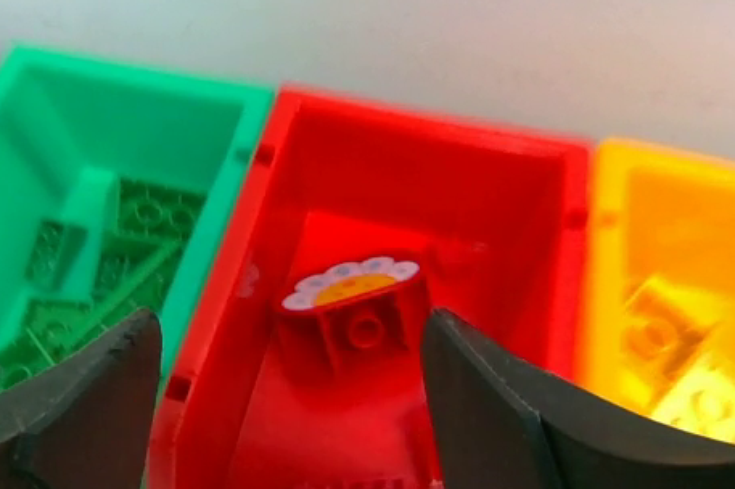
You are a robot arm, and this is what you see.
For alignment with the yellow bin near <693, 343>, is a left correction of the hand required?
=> No.
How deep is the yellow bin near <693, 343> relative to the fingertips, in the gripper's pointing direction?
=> 4.9 centimeters.
